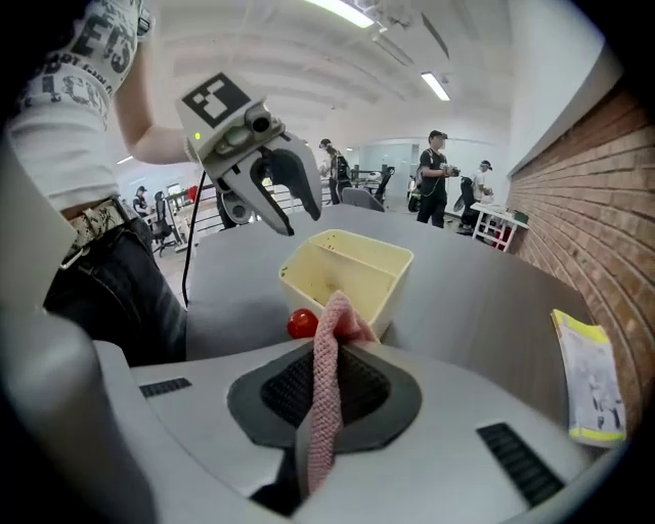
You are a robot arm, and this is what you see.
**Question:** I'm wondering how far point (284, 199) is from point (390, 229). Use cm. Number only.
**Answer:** 347.4

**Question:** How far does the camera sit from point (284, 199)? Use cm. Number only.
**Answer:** 345.1

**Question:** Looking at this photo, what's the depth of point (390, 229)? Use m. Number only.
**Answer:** 0.521

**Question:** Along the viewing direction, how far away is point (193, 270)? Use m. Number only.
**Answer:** 0.321

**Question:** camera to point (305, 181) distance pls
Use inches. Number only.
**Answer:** 6.2

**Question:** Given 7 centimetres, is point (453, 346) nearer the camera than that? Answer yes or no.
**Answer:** no

